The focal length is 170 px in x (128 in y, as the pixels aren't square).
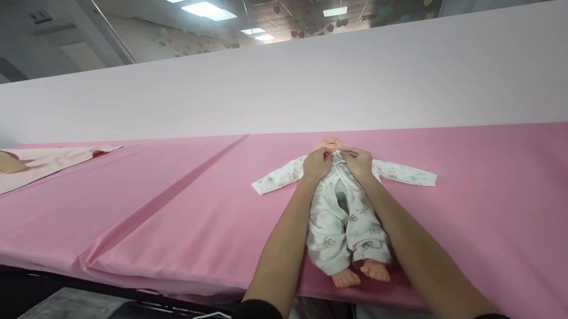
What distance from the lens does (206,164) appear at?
27.35 inches

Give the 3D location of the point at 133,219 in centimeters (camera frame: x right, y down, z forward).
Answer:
(-36.2, 19.2, 45.9)

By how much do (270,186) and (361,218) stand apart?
0.880 feet

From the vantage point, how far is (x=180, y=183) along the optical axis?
1.926ft

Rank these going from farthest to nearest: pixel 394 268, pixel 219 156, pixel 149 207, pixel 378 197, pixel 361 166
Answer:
pixel 219 156 → pixel 149 207 → pixel 361 166 → pixel 378 197 → pixel 394 268

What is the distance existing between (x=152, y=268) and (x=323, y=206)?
0.358 m

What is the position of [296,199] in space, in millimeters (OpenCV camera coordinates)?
(27, 105, 333)

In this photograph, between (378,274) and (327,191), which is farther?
(327,191)

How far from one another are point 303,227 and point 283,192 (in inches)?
7.32

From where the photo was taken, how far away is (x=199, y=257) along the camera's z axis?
0.339m

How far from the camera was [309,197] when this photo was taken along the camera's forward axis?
34.3 centimetres

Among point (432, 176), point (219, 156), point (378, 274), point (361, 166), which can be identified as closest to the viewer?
point (378, 274)

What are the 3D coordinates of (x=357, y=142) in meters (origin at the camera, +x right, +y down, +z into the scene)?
(0.332, -0.098, 0.717)

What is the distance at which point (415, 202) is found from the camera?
0.369 meters

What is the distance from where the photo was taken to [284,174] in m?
0.490

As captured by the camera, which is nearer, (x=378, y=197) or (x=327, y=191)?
(x=378, y=197)

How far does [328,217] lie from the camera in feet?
0.989

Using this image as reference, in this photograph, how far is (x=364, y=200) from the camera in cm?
32.3

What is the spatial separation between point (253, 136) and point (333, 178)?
2.248 ft

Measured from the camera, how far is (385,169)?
425 mm

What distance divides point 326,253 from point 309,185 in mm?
157

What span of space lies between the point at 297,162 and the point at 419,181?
1.113 ft

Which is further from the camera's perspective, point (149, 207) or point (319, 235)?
point (149, 207)
